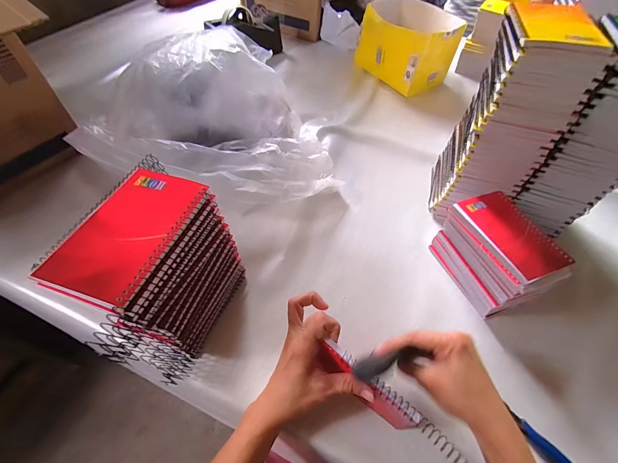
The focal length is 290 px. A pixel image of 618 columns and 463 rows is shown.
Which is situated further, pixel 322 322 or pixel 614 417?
pixel 614 417

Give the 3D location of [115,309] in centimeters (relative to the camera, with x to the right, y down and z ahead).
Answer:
(-14.5, 5.8, 21.9)

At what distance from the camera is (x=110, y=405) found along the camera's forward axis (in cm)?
99.0

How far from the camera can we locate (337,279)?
44.1 cm

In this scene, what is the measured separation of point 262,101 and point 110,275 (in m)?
0.399

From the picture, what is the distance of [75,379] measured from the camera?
998 millimetres

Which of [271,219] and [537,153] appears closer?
[537,153]

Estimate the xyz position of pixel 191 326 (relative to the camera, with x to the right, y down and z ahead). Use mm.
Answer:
(-131, 105, 327)

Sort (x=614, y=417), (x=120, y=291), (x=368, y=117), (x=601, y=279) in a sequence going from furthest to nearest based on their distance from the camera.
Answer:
1. (x=368, y=117)
2. (x=601, y=279)
3. (x=614, y=417)
4. (x=120, y=291)

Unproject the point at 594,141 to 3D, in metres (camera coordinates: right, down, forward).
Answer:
(0.343, -0.108, 0.352)

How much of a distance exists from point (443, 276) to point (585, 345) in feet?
0.645

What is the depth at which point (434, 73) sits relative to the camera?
73.4 cm

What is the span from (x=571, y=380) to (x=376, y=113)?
595mm

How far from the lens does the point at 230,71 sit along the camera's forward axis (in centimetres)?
47.5

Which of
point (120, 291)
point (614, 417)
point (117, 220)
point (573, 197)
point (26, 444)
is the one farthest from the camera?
point (26, 444)

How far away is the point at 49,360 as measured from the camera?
961mm

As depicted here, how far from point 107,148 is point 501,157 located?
553mm

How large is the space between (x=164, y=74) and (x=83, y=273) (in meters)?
0.346

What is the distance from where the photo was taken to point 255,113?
1.706ft

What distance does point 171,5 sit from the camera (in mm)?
987

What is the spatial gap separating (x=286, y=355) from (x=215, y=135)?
1.231 feet

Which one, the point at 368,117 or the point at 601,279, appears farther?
the point at 368,117

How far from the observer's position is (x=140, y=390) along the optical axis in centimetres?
102.5
